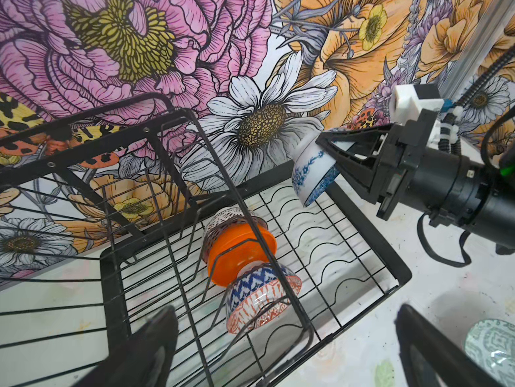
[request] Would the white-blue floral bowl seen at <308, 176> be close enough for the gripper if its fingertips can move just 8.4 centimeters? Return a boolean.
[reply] false
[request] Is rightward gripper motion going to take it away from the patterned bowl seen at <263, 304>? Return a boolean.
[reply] true
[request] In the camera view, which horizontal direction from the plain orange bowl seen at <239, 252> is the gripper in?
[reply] right
